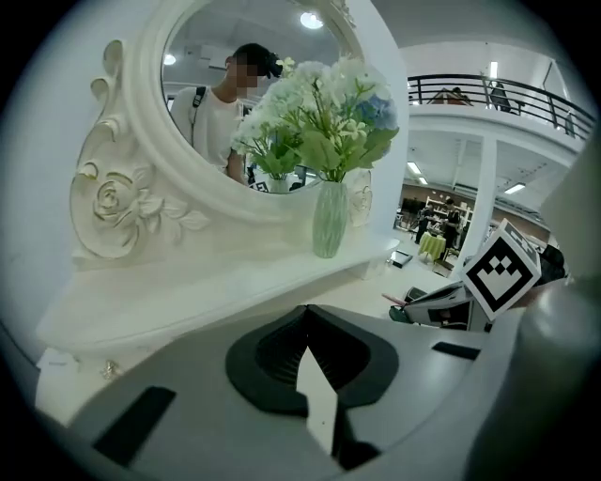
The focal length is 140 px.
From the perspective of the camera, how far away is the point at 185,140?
12.6 centimetres

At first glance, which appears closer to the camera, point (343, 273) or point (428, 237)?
point (343, 273)

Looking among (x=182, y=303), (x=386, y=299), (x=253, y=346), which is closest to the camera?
(x=253, y=346)

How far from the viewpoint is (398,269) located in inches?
16.57

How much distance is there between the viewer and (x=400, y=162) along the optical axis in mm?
663

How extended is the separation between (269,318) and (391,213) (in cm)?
88.4

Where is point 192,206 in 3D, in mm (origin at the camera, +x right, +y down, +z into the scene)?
(-153, -45, 165)

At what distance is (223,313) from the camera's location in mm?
116

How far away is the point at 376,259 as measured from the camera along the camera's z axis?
1.092 feet

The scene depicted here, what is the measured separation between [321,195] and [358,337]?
0.19 meters

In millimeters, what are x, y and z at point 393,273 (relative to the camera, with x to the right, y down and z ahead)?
(286, 111, 391)

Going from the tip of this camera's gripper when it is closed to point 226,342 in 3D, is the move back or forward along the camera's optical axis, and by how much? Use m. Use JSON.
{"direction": "back", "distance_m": 0.053}

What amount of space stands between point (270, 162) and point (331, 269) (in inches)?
10.01

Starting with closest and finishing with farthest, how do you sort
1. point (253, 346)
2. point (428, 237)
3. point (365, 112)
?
point (253, 346) < point (365, 112) < point (428, 237)

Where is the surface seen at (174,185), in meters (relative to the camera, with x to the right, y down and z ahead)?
(-0.164, -0.068, 0.139)

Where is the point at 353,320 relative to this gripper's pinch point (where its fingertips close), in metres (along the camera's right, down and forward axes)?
(0.024, -0.002, -0.032)

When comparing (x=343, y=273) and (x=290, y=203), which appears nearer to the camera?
(x=290, y=203)

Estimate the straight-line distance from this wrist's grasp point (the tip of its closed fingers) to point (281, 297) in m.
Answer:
0.17

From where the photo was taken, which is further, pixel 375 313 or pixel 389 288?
pixel 389 288

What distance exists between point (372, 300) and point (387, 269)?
187 mm

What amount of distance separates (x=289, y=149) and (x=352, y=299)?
349 mm

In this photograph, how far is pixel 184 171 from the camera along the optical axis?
13.7 cm

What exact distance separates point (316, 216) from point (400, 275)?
35.7cm

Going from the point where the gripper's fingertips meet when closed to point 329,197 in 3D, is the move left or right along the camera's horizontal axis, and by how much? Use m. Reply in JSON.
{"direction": "right", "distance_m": 0.032}

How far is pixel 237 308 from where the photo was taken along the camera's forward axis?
12.5 centimetres

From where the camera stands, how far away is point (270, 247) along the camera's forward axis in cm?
26.1

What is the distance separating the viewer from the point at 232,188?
18.3 cm
